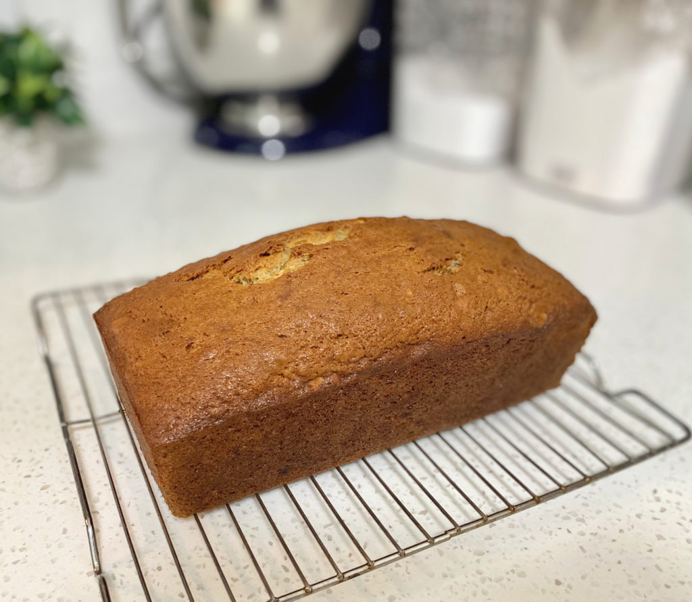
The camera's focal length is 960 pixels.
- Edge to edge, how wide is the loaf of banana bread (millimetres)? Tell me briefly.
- Maybe 103 millimetres.
